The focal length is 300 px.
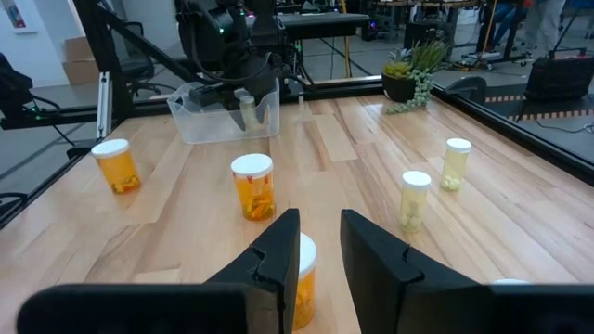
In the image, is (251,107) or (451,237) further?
(251,107)

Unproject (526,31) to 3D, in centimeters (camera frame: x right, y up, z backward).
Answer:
(312.0, 188.0, -404.5)

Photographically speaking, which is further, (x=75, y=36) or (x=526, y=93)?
(x=75, y=36)

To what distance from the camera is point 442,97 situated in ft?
2.192

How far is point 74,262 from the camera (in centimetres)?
30.8

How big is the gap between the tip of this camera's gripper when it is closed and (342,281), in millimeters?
182

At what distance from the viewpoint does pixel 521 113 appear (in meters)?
2.933

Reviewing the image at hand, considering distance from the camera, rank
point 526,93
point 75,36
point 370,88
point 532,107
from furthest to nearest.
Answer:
1. point 75,36
2. point 526,93
3. point 532,107
4. point 370,88

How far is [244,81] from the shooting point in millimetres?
464

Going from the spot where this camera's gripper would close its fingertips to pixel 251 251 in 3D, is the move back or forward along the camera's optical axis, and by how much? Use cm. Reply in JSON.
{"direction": "back", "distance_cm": 3.7}

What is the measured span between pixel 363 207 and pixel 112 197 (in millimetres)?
336

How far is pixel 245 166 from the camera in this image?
323 millimetres

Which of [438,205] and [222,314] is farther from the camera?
[438,205]

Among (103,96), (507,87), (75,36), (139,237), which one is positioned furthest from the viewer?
(75,36)

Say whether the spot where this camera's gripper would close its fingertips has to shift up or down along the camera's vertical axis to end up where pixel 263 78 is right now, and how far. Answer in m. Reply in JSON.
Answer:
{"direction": "up", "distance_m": 0.162}

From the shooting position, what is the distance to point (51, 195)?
0.424 meters

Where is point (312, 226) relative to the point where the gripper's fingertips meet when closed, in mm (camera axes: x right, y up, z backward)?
(7, -45, -225)

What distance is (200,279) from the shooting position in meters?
0.279

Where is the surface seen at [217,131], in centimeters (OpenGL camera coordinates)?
(-14.2, 6.9, -54.0)

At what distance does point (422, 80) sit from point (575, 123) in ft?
9.953

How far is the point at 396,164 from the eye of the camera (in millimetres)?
439

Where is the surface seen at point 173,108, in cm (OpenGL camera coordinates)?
(-21.3, 10.6, -51.8)

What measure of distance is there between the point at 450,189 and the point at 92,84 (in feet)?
18.222

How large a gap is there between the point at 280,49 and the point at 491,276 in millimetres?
426

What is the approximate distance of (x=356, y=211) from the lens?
0.354 m

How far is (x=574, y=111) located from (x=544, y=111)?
24.9 centimetres

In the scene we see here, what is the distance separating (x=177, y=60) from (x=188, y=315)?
2.395ft
